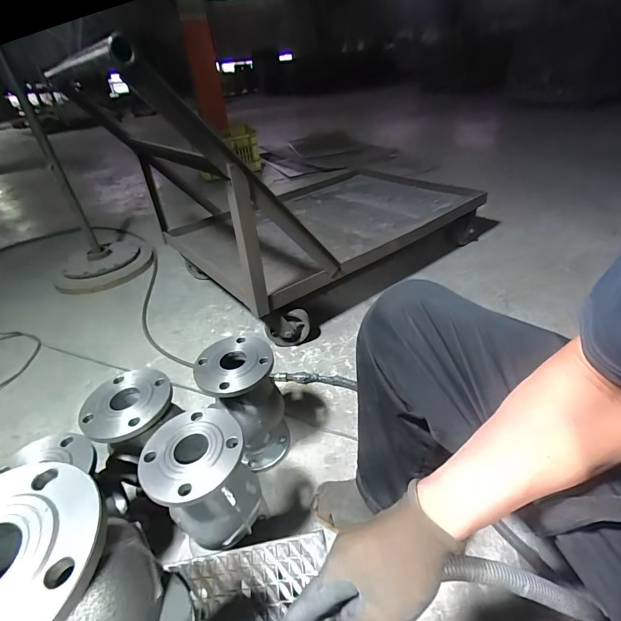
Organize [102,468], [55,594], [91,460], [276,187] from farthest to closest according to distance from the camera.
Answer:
[276,187] > [102,468] > [91,460] > [55,594]

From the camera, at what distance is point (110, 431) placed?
0.577 m

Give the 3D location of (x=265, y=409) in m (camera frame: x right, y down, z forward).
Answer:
(-0.090, 0.201, 0.711)

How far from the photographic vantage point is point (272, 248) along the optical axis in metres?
1.317

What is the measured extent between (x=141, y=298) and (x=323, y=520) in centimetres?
105.1

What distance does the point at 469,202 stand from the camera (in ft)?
4.872

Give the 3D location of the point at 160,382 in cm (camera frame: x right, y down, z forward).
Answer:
(-28.1, 13.5, 65.4)

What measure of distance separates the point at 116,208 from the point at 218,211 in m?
1.383

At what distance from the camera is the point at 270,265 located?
3.818 ft

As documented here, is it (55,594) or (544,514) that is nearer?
(55,594)

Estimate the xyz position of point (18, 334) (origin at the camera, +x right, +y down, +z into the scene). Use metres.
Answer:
(-1.071, 0.088, 1.286)

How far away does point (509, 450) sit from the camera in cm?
30.7

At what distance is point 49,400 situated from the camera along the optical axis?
100.7 cm

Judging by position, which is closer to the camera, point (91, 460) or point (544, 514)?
point (544, 514)

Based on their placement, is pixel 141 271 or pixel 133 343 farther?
pixel 141 271

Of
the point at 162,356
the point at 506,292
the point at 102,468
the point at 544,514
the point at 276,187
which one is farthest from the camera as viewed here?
the point at 276,187

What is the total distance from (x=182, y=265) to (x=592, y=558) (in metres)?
1.583

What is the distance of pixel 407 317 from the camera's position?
1.422 feet

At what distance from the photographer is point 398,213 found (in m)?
1.535

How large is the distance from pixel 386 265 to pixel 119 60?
1138mm

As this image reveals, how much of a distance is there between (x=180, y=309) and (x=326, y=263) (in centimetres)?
63.6

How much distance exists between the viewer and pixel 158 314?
131.0cm

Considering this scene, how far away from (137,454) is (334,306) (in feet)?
3.006
